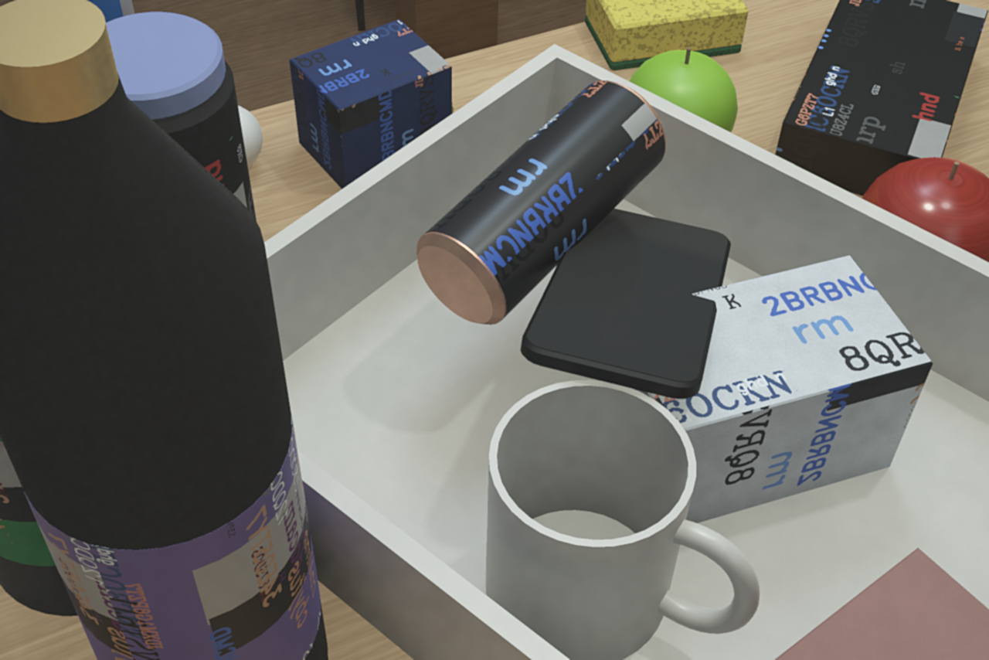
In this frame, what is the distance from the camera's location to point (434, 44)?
2.262 m

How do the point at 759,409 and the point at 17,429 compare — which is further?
the point at 759,409

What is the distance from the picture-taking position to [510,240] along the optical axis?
561 mm

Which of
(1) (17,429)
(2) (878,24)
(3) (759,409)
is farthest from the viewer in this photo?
(2) (878,24)

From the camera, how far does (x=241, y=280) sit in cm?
34.5

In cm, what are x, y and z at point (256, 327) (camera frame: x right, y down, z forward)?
(-6.7, -0.1, 35.5)

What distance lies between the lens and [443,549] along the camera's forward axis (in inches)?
22.17

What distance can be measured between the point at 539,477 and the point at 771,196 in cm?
20.7

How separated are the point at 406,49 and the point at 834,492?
1.128ft

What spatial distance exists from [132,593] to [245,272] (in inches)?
4.85

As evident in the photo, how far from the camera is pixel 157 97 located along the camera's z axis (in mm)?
576

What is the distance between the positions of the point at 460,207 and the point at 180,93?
14.0cm

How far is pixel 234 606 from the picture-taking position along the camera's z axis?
0.421 meters

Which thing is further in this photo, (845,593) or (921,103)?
(921,103)

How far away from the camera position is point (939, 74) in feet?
2.483

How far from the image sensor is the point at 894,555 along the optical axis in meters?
0.566

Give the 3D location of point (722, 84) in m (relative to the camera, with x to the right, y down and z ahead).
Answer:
(0.129, -0.140, 0.716)
